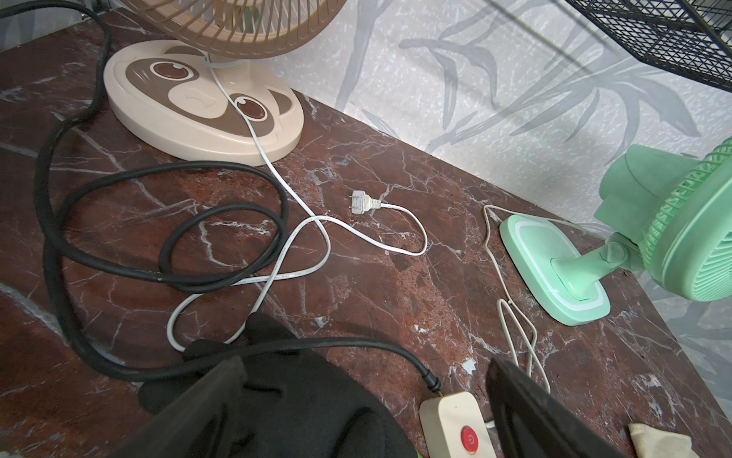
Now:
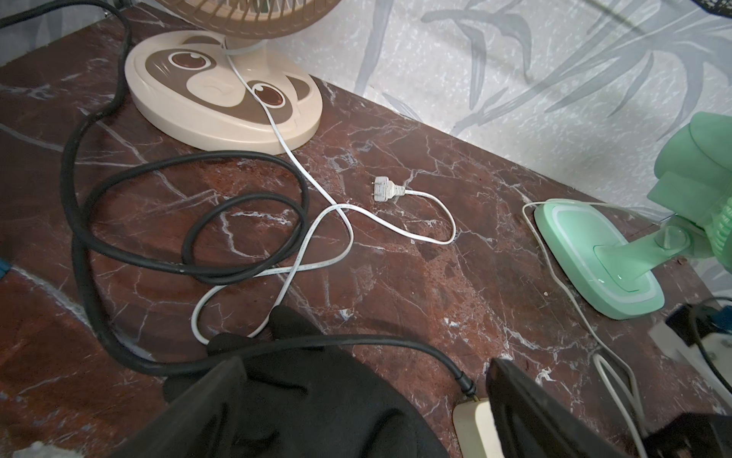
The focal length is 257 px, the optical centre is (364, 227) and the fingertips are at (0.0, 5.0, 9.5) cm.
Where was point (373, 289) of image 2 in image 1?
[348, 298]
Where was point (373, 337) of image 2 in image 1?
[347, 339]
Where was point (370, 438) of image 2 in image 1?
[341, 434]
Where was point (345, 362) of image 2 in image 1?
[320, 366]
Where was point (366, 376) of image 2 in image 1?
[339, 378]
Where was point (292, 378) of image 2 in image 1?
[267, 381]
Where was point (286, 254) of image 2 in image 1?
[265, 263]
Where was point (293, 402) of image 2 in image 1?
[268, 404]
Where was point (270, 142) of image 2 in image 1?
[250, 154]
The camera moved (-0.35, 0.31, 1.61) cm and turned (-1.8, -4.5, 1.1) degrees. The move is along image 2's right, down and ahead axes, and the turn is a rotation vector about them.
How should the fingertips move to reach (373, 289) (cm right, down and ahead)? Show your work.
Match in image 1: (348, 298)
Lens distortion: small
With the camera's turn undone = (348, 298) rotated by (1.8, 4.5, -1.1) degrees = (370, 289)
Parallax in x = 370 - 373 = -3 px, too small to triangulate
Depth: about 25.4 cm
Right of the camera: about 0.9 cm
Down from the camera: about 5.8 cm
From the fingertips = (right, down, depth) - fingertips = (0.9, 5.8, 25.4) - (0.0, 5.0, 9.5) = (0.9, 0.8, 15.9) cm
Between the fingers? no
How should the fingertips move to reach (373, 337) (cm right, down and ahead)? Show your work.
Match in image 1: (347, 339)
Lens distortion: small
With the camera's turn undone = (347, 339) rotated by (1.8, 4.5, -1.1) degrees = (369, 329)
Parallax in y = 329 - 337 = -8 px, too small to triangulate
Depth: about 20.1 cm
Right of the camera: about 0.7 cm
Down from the camera: about 8.0 cm
From the fingertips = (right, down, depth) - fingertips = (0.7, 8.0, 20.1) - (0.0, 5.0, 9.5) = (0.7, 3.0, 10.6) cm
Between the fingers? no
